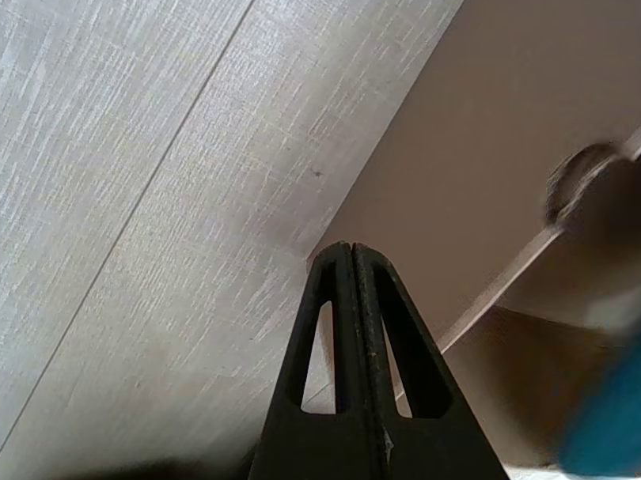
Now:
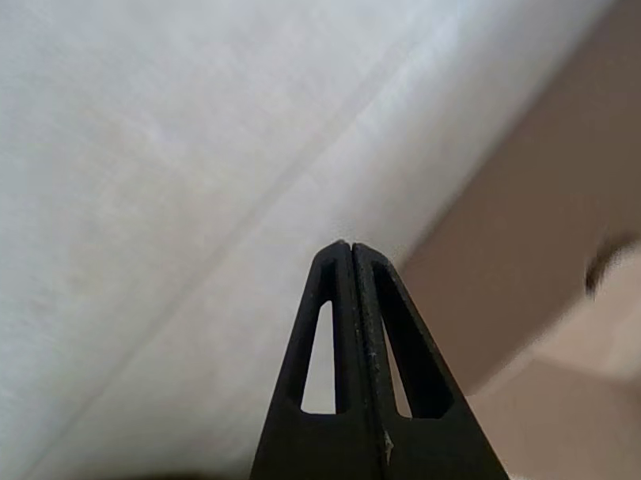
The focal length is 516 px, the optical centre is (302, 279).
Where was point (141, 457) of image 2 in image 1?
[106, 449]
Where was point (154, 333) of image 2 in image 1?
[80, 314]
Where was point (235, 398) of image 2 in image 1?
[194, 378]
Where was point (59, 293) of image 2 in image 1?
out of view
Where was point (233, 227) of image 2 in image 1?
[140, 176]
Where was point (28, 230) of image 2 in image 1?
out of view
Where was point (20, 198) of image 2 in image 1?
out of view
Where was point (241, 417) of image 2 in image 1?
[207, 398]
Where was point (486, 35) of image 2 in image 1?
out of view
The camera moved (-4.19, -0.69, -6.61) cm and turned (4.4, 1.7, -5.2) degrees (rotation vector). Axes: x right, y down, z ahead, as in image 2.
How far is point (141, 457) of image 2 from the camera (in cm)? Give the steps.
In image 1: (106, 449)
Lens distortion: small
Corrected for the turn = (106, 449) rotated by (-4.4, -1.7, 5.2) degrees = (65, 476)
Shift in x = 65 - 141 = -76 px
Pixels from centre = 65 - 302 = -237 px
Depth = (focal length * move right - pixels from centre * move ahead) / shift = (516 * (-4.19) - (-237) * (-6.61)) / (-76) = (-2162.04 - 1566.57) / (-76) = -3728.61 / (-76) = 49.1 cm
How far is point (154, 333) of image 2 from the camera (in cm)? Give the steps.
In image 1: (80, 314)
Lens distortion: small
Corrected for the turn = (80, 314) rotated by (-4.4, -1.7, 5.2) degrees = (56, 333)
Shift in x = 56 - 154 = -98 px
Pixels from centre = 56 - 302 = -246 px
Depth = (focal length * move right - pixels from centre * move ahead) / shift = (516 * (-4.19) - (-246) * (-6.61)) / (-98) = (-2162.04 - 1626.06) / (-98) = -3788.1 / (-98) = 38.7 cm
